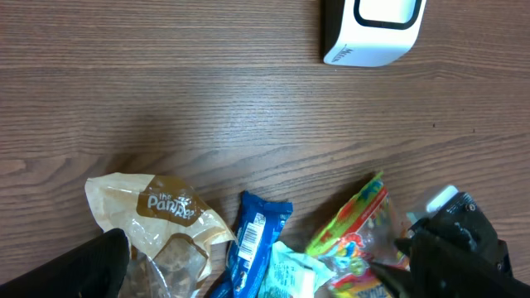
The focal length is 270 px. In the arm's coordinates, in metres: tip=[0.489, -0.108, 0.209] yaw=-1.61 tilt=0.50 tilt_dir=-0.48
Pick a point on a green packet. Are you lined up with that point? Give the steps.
Green packet: at (296, 274)
Spot straight below the gripper: (222, 177)
Offset right in the image ≈ 0.076 m
Offset up in the image ≈ -0.100 m
Image right, in the arm's axes = (cos(yaw), sin(yaw)) = (cos(-1.61), sin(-1.61)) = (-0.039, -0.999)
Image up, in the arm's axes = (-sin(yaw), cos(yaw)) = (0.999, -0.039)
Move = offset right * image right + offset up * image up = 0.076 * (-0.039, -0.999) + (-0.100) * (0.999, -0.039) = (-0.103, -0.072) m
Goal = tip + move = (0.489, -0.108) + (-0.103, -0.072) = (0.386, -0.180) m
Length of the move = sqrt((-0.103)^2 + (-0.072)^2) = 0.126 m
Lined up (within 0.02 m)? 0.126 >= 0.02, so no
